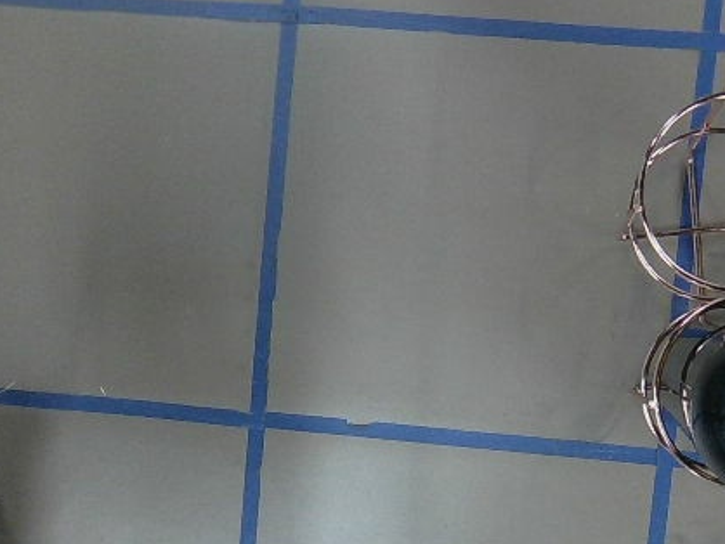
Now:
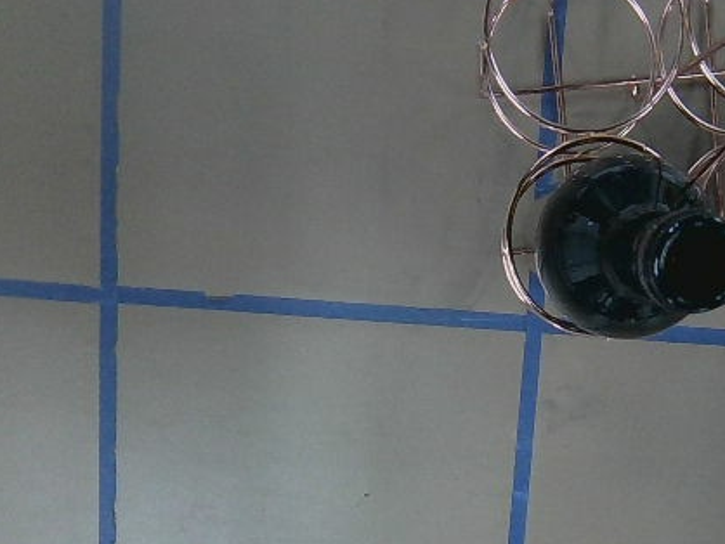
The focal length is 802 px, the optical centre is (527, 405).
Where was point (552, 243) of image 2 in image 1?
[710, 407]
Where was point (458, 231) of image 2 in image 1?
[592, 365]
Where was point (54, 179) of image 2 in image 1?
[216, 311]
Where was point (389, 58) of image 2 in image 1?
[531, 201]
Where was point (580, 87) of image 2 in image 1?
[717, 229]
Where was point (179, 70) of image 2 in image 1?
[335, 213]
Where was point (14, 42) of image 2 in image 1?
[189, 188]
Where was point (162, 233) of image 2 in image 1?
[310, 362]
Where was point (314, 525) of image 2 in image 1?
out of view
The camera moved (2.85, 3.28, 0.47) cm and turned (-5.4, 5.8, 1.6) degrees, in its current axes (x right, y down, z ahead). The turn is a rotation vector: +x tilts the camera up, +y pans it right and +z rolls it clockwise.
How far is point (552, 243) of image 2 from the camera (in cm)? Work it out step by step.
Same point in image 1: (710, 407)
Lens distortion: small
Without the rotation = (710, 407) rotated by (5.4, -5.8, -1.6) degrees = (626, 328)
Parallax in y = 328 − 243 = 85 px
Pixels from centre = 328 − 405 = -77 px
Depth = (focal length × move down − pixels from centre × move ahead) / parallax = (802 × 3.28 − (-77) × 0.47) / 85 = (2630.56 − (-36.19)) / 85 = 2666.75 / 85 = 31.4 cm
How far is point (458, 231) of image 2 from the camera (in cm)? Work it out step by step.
Same point in image 1: (592, 365)
Lens distortion: small
Without the rotation = (592, 365) rotated by (5.4, -5.8, -1.6) degrees = (509, 288)
Parallax in y = 288 − 231 = 57 px
Pixels from centre = 288 − 405 = -117 px
Depth = (focal length × move down − pixels from centre × move ahead) / parallax = (802 × 3.28 − (-117) × 0.47) / 57 = (2630.56 − (-54.99)) / 57 = 2685.55 / 57 = 47.1 cm
